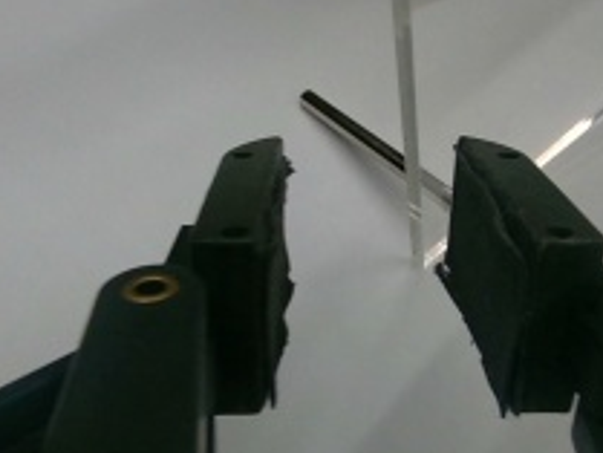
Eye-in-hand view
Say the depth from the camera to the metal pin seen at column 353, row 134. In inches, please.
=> 8.0 inches
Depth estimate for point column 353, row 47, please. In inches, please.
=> 9.0 inches
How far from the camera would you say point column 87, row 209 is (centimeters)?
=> 18.3 centimeters
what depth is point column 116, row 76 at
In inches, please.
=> 8.5 inches
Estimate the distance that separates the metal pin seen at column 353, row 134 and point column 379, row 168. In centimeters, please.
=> 1.6 centimeters
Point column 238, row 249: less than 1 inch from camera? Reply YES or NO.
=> NO
